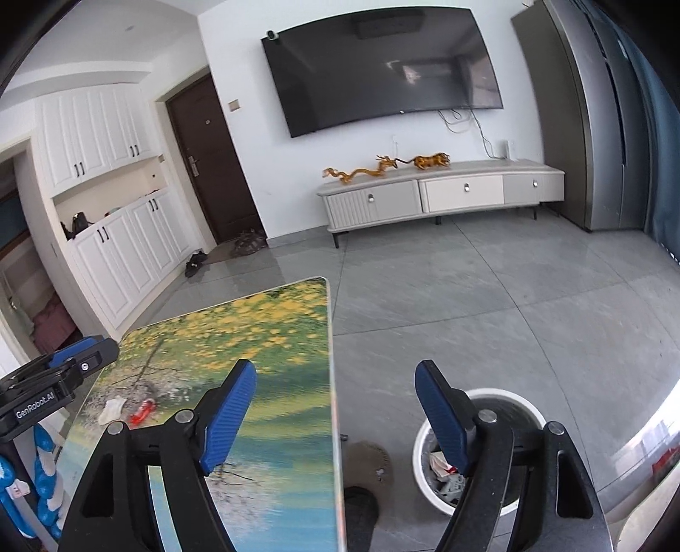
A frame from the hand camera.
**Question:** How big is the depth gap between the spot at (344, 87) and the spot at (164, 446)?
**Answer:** 1.27 meters

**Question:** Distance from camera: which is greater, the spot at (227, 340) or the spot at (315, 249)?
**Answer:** the spot at (315, 249)

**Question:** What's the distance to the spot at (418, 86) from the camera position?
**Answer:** 1.26 meters

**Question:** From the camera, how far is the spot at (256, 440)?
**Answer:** 0.24 meters

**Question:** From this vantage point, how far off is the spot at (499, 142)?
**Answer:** 1.41 meters

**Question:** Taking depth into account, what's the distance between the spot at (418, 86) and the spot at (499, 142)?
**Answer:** 0.73 meters

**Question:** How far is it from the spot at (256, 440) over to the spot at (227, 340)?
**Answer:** 0.21 meters

